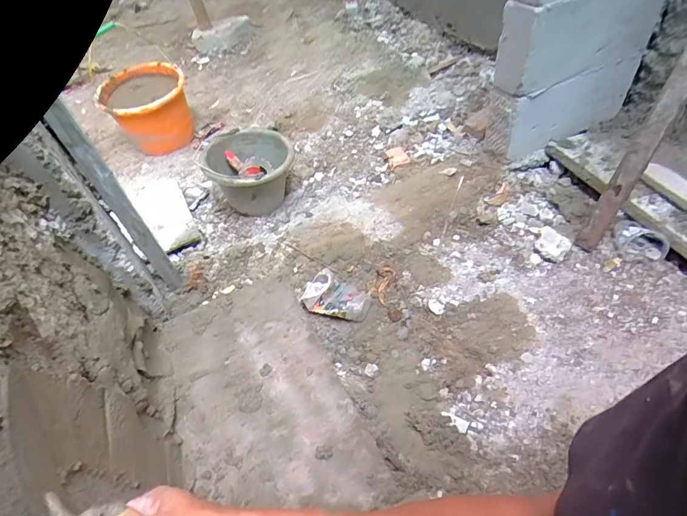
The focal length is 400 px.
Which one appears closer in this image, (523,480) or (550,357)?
(523,480)

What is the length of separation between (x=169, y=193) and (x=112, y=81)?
48.4 cm

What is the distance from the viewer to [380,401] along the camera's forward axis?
0.752 meters

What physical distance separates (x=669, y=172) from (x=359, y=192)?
761mm

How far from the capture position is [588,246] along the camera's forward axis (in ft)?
3.003

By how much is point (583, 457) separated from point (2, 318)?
20.93 inches

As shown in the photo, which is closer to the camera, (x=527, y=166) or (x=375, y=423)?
(x=375, y=423)

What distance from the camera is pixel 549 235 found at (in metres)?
0.922

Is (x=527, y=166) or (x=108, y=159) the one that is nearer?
(x=527, y=166)

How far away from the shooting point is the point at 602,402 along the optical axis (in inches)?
28.63

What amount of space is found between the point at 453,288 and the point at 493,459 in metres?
0.354

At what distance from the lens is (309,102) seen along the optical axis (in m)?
1.569

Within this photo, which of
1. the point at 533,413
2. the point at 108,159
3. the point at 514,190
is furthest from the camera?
the point at 108,159

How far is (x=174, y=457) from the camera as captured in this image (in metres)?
0.679

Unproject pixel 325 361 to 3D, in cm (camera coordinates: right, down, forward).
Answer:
(-3.4, 19.6, 76.8)

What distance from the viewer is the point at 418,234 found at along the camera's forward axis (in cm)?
102.2

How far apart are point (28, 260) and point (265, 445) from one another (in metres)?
0.450

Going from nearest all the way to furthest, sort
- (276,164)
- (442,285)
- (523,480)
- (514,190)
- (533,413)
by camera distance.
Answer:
(523,480) → (533,413) → (442,285) → (514,190) → (276,164)

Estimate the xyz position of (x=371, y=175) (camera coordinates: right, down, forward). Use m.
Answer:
(0.081, -0.236, 1.160)

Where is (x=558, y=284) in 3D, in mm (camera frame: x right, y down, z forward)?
(467, 57, 879)

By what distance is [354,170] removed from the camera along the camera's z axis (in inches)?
47.14

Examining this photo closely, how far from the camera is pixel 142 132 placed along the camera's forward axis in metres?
1.325

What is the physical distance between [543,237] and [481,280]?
7.10 inches
